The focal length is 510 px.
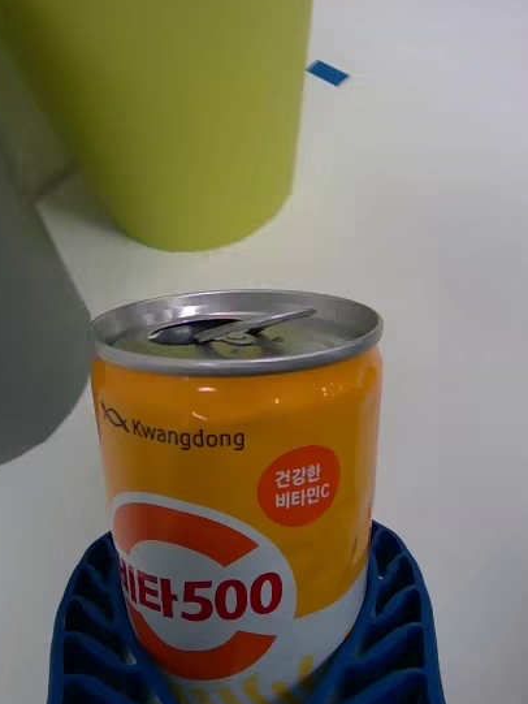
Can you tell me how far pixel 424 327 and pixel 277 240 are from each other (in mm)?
128

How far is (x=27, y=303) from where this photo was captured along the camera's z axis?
0.829 ft

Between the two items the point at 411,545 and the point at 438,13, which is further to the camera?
the point at 438,13

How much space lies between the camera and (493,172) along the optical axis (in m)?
0.413

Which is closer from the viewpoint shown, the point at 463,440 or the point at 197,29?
the point at 197,29

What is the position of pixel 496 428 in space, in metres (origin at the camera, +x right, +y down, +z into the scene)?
(0.143, 0.047, 0.317)

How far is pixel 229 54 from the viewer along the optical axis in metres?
0.245

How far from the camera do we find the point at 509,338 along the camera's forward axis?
344 millimetres

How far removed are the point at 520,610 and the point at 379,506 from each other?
0.292 ft

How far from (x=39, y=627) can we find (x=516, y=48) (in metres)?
0.600

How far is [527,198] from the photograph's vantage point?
0.397 metres

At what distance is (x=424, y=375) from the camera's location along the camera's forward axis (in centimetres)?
33.5

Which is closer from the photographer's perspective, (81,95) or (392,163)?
(81,95)

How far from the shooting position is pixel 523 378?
331 millimetres

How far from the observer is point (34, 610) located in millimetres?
280

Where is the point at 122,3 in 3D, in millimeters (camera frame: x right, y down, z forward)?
(-58, -143, 209)

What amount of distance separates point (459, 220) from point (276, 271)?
145 mm
